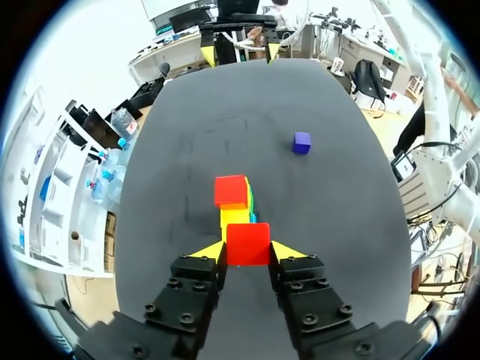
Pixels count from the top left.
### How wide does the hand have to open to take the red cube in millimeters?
30

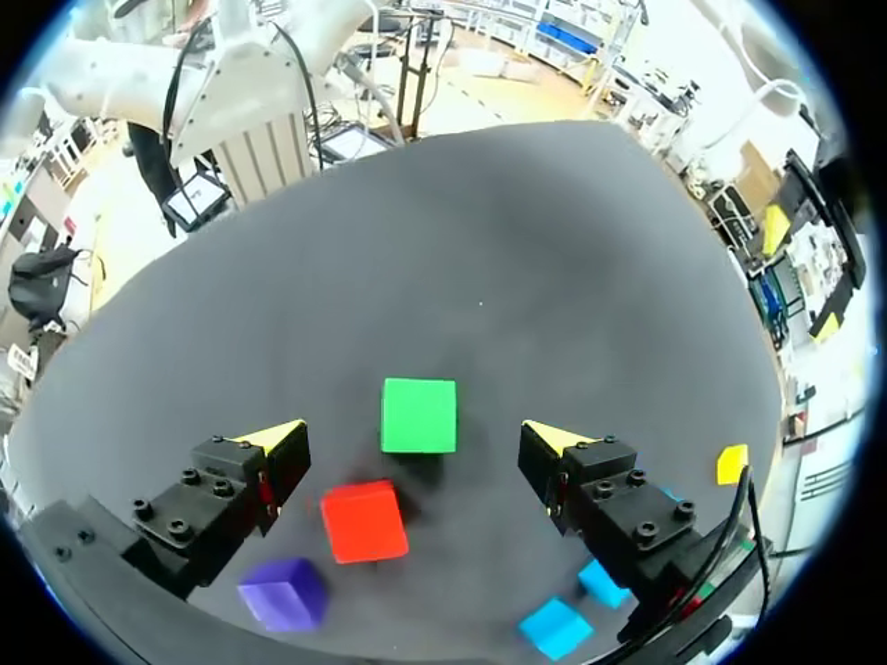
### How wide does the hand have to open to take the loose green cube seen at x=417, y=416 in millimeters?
30

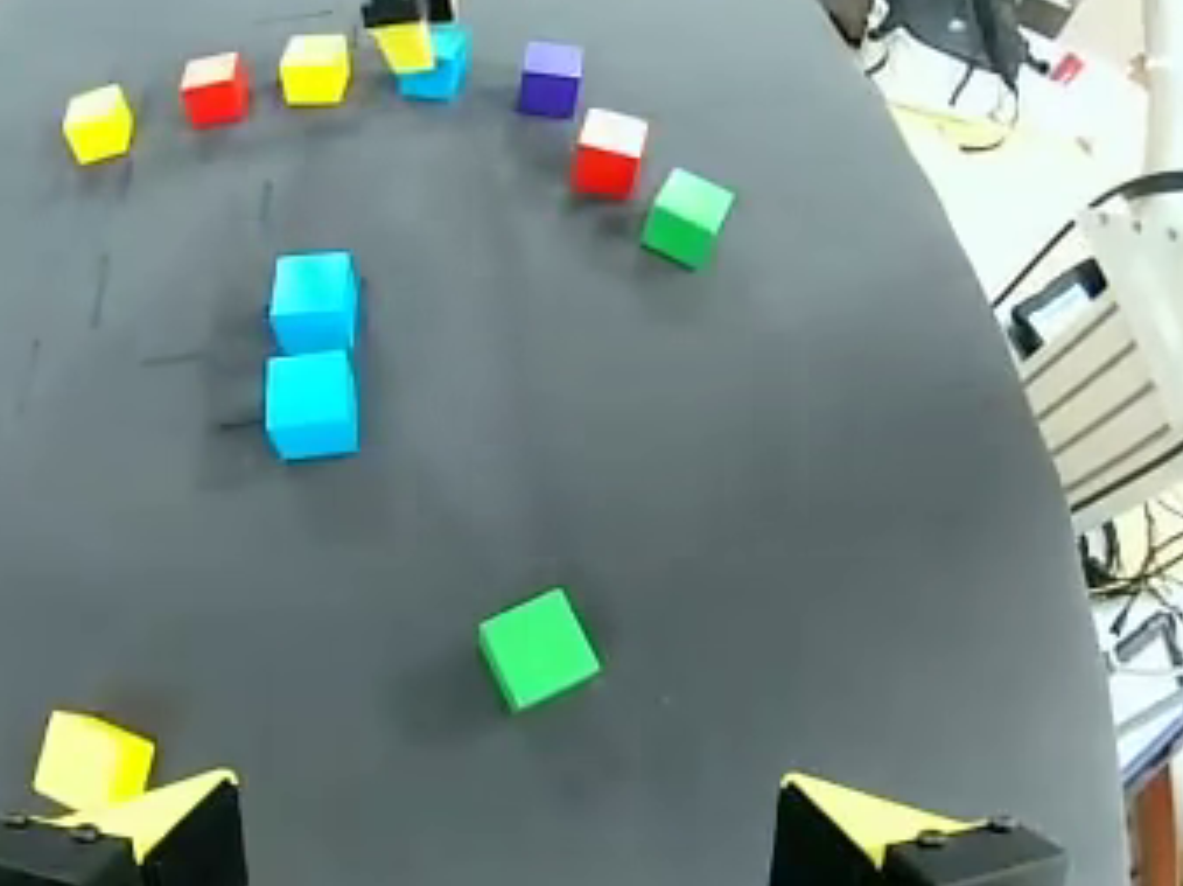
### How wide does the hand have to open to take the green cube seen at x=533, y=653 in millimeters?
35

